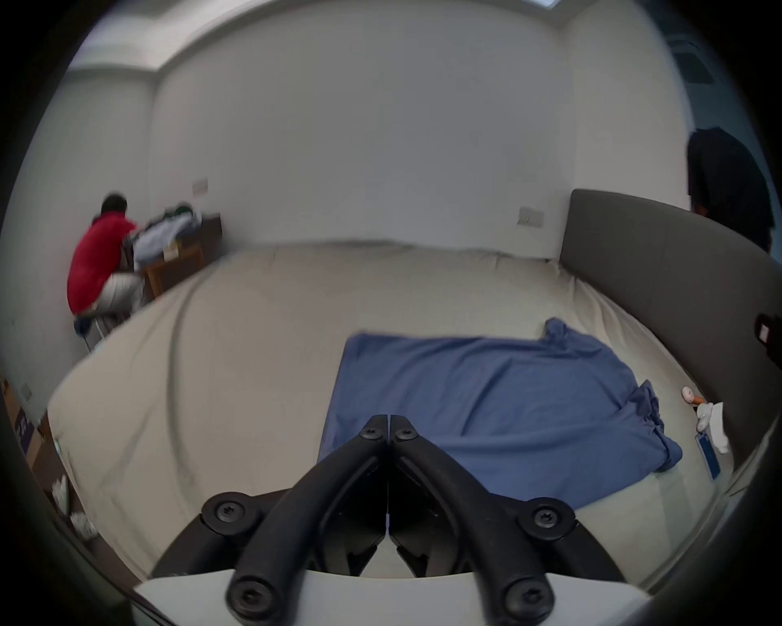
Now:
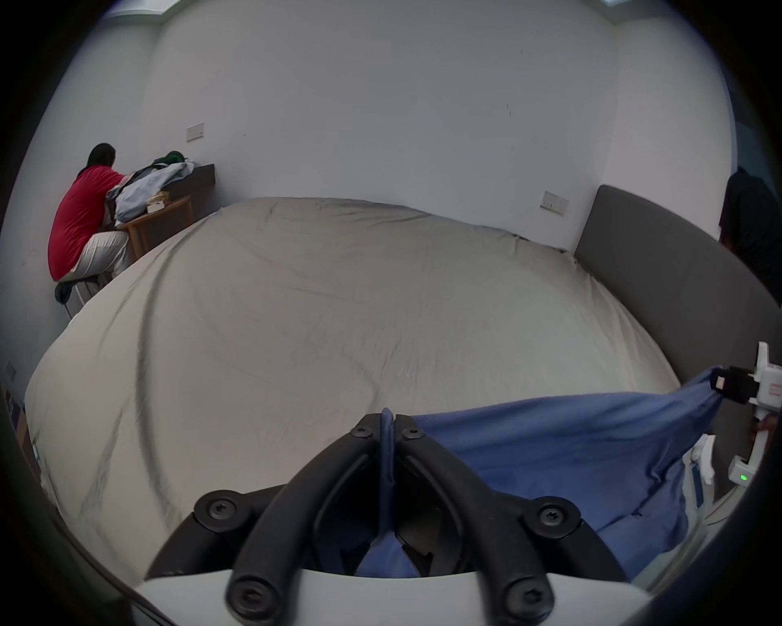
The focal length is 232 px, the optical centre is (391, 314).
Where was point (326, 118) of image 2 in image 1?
[315, 167]
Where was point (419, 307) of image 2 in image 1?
[396, 322]
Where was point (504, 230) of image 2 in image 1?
[487, 249]
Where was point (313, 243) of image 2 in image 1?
[310, 280]
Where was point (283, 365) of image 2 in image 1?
[286, 369]
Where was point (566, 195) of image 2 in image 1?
[541, 206]
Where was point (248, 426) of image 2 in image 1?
[257, 411]
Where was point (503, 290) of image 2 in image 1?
[476, 302]
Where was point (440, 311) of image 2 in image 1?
[414, 324]
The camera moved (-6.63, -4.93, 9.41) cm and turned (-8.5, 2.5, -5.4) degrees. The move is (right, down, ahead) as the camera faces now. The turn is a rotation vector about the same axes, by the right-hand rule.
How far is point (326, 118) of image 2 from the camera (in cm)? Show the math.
Match in image 1: (315, 167)
Lens distortion: too large to triangulate
Estimated depth ≈ 84.6 cm
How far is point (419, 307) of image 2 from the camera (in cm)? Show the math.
Match in image 1: (396, 322)
Lens distortion: small
With the camera's turn undone = (396, 322) rotated by (8.5, -2.5, 5.4) degrees = (387, 287)
Disparity in x = 387 - 419 = -32 px
Pixels from centre = 387 - 391 = -4 px
Depth = (focal length × move right - pixels from centre × move ahead) / disparity = (232 × (-6.63) - (-4) × 9.41) / (-32) = (-1538.16 - (-37.64)) / (-32) = -1500.52 / (-32) = 46.9 cm
